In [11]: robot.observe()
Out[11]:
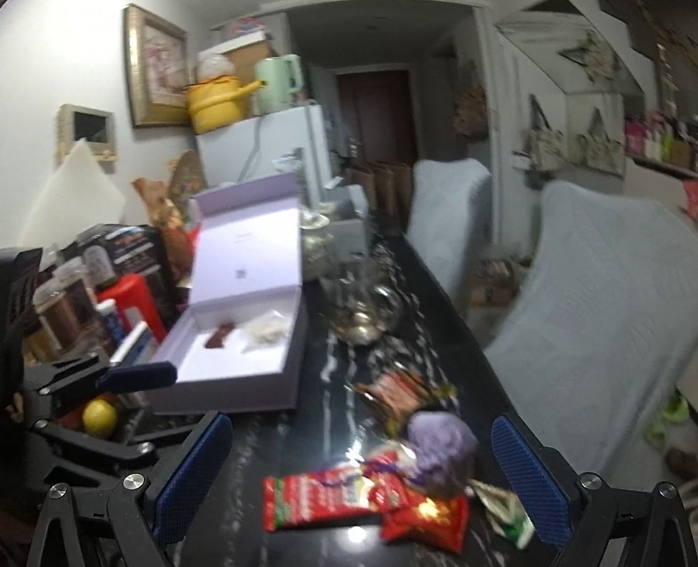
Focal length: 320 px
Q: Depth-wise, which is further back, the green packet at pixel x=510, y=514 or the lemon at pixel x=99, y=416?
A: The lemon
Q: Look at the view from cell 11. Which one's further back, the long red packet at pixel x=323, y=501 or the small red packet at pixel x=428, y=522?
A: The long red packet
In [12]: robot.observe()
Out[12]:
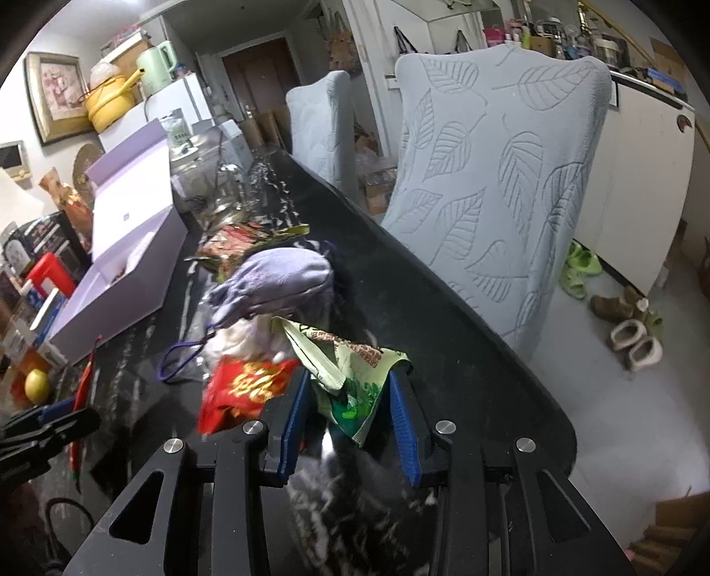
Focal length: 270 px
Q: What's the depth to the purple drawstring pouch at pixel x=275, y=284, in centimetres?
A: 14.6cm
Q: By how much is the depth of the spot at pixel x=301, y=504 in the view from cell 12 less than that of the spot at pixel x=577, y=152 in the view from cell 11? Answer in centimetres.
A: 162.7cm
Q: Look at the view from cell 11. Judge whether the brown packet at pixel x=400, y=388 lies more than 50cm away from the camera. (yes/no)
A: No
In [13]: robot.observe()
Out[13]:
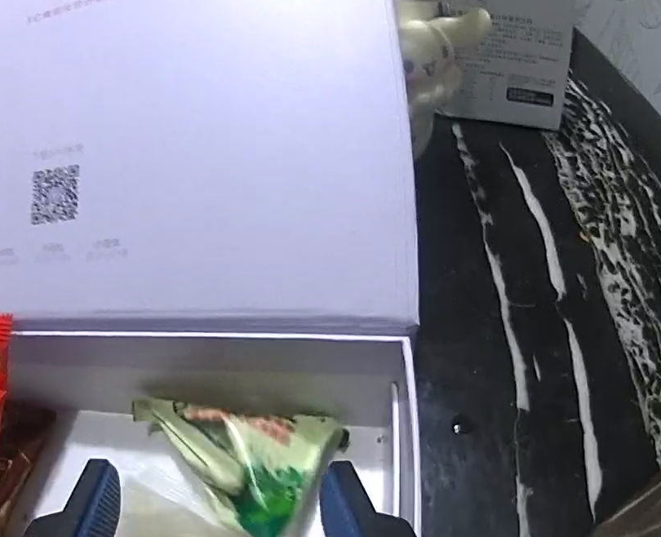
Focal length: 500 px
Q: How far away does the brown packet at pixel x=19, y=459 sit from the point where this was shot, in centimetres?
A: 15.8cm
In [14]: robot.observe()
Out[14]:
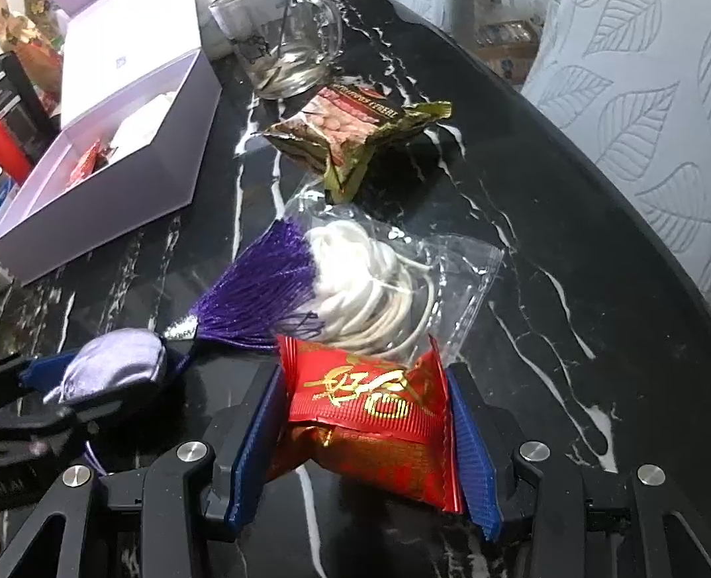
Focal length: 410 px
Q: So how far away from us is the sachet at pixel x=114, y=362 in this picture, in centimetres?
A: 15.5cm
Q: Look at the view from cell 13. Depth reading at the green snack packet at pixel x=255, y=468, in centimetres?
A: 14.3cm
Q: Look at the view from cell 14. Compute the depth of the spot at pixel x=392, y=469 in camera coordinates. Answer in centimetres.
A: 9.6cm
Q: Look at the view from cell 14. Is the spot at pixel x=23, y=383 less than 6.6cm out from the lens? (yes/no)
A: No
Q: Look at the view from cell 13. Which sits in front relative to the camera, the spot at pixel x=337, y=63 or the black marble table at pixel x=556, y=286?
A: The spot at pixel x=337, y=63
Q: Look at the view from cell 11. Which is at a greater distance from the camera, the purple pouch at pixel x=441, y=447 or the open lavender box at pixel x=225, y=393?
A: The open lavender box
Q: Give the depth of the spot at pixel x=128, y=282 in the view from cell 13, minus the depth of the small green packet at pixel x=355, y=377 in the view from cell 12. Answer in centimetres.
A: 2.1cm
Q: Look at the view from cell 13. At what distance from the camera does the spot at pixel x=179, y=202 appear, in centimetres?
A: 14.1cm
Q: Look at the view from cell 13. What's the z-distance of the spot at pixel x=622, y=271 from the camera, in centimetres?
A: 22.7cm
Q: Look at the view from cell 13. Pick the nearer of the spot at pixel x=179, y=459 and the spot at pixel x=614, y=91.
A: The spot at pixel x=179, y=459
